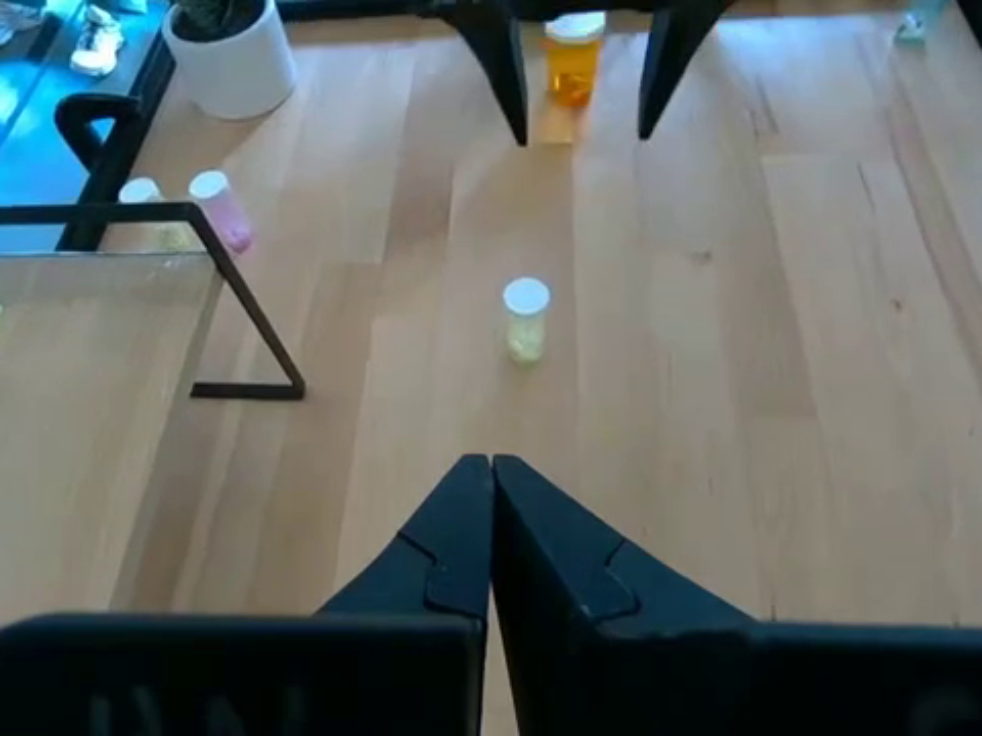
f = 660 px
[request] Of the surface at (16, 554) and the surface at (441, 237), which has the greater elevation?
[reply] the surface at (16, 554)
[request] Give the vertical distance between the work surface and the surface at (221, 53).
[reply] 6 cm
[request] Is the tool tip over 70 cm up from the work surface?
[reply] no
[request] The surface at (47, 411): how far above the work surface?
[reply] 15 cm
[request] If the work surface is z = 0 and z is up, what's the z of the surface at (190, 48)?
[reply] 7 cm
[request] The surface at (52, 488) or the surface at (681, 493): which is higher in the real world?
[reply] the surface at (52, 488)
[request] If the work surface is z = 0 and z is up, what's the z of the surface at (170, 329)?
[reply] 15 cm
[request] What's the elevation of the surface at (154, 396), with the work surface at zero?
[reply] 15 cm
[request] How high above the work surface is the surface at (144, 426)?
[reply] 15 cm
